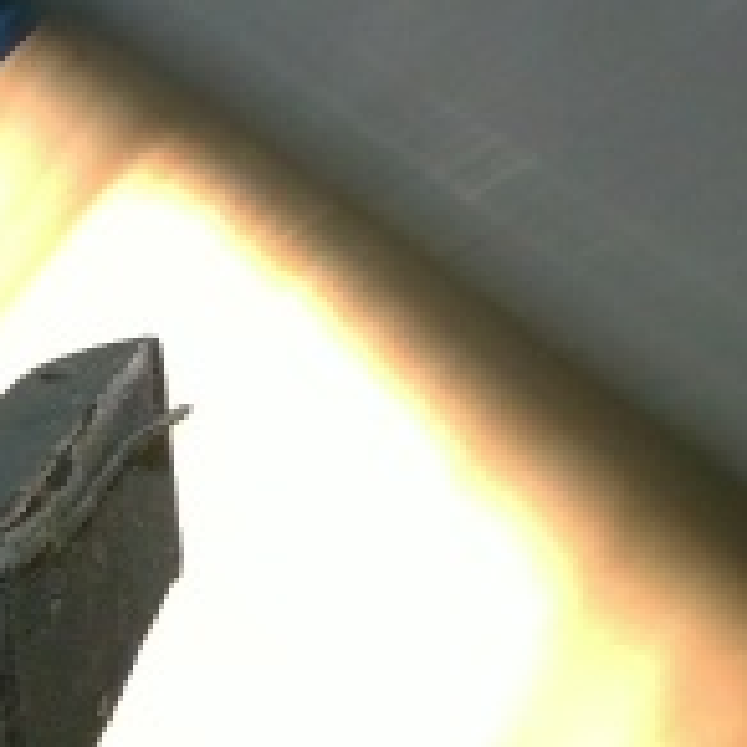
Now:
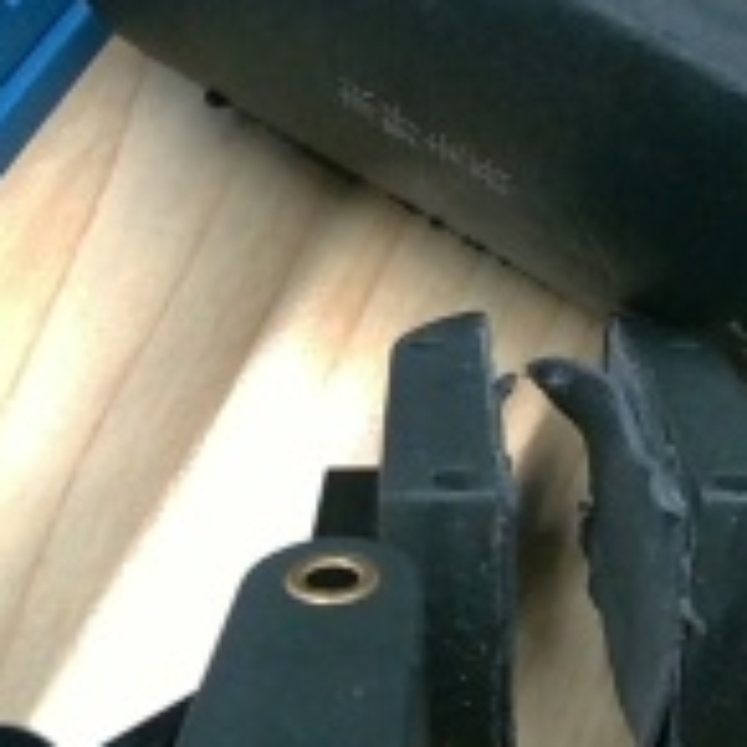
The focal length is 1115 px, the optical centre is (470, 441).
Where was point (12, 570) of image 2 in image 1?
out of view
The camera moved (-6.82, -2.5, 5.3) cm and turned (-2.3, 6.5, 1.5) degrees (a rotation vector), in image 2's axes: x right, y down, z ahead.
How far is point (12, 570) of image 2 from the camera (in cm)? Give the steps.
Match in image 1: out of view, so can't triangulate
Depth ≈ 11.1 cm
